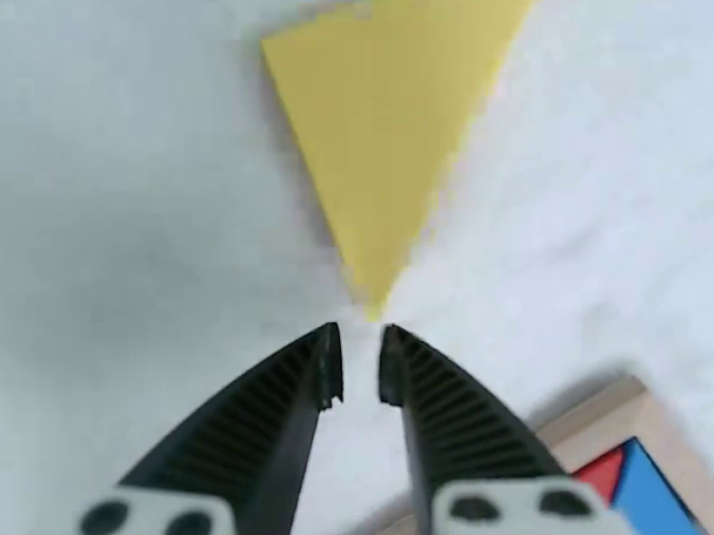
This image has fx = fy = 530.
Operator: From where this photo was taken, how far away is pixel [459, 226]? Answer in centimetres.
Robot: It's roughly 14.4 centimetres from the lens.
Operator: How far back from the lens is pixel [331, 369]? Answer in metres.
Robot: 0.121 metres.
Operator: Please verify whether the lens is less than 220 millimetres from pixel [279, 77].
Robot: Yes
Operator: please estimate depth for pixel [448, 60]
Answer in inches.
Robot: It's about 5.1 inches away.
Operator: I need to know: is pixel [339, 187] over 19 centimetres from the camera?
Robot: No
